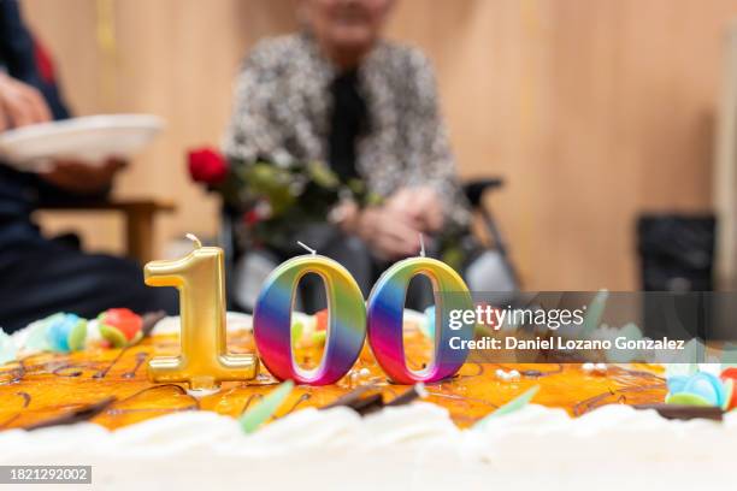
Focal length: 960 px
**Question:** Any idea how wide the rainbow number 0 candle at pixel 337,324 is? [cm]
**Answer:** 5 centimetres.

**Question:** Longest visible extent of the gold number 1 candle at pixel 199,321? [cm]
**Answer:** 7 centimetres.

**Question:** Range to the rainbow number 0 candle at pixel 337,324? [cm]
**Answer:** 44 centimetres.

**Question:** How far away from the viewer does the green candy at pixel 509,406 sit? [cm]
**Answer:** 42 centimetres.

